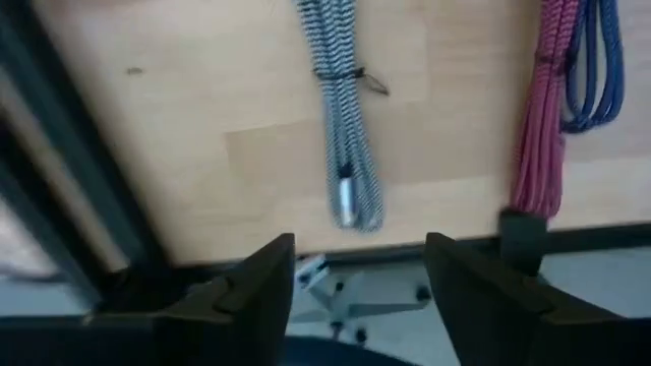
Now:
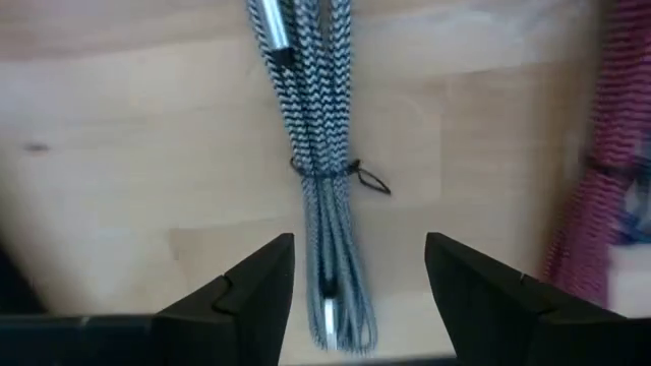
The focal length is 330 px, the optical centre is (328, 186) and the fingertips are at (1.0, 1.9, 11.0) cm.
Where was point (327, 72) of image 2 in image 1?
out of view
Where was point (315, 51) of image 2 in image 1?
out of view
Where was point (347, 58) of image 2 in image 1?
out of view
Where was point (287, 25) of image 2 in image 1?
out of view
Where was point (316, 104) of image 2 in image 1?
[330, 19]
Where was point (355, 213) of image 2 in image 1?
[364, 111]
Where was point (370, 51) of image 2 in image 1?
out of view
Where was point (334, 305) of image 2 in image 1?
[349, 184]
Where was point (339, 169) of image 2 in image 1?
[348, 71]
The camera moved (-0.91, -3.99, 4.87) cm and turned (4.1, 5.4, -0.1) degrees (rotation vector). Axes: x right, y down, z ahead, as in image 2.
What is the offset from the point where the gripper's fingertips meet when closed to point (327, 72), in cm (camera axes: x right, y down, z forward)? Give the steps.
Same point in image 1: out of view, so can't triangulate
Depth: about 11.0 cm
Right of the camera = (x - centre x) * depth / focal length = (327 - 328) * 11.0 / 330 = 0.0 cm
Down from the camera = (y - centre y) * depth / focal length = (72 - 186) * 11.0 / 330 = -3.8 cm
Offset = (right, down, depth) - fingertips = (0.0, -3.8, 11.0) - (1.0, 1.9, 11.0) = (-1.0, -5.7, 0.0) cm
If I closed now, would that point be between the fingertips? no
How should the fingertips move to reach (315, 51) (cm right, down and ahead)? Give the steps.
Same point in image 1: out of view, so can't triangulate
Depth: about 10.7 cm
Right of the camera = (x - centre x) * depth / focal length = (315 - 328) * 10.7 / 330 = -0.4 cm
Down from the camera = (y - centre y) * depth / focal length = (51 - 186) * 10.7 / 330 = -4.4 cm
Offset = (right, down, depth) - fingertips = (-0.4, -4.4, 10.7) - (1.0, 1.9, 11.0) = (-1.4, -6.3, -0.3) cm
If I closed now, would that point be between the fingertips? no
